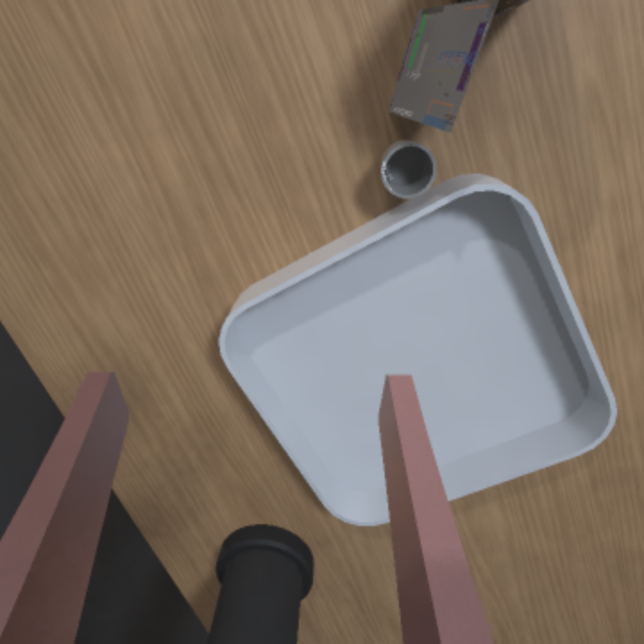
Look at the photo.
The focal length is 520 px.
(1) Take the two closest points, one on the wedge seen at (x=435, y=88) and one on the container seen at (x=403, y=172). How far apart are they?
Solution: 11 mm
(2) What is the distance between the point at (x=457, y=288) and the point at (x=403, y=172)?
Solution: 89 mm
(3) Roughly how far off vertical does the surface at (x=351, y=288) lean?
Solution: 90°
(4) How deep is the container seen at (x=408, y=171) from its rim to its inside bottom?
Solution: 29 mm
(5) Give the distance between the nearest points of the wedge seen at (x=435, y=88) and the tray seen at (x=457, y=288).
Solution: 38 mm
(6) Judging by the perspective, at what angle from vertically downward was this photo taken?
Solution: 24°
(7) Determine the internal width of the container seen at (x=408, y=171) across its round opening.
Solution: 27 mm
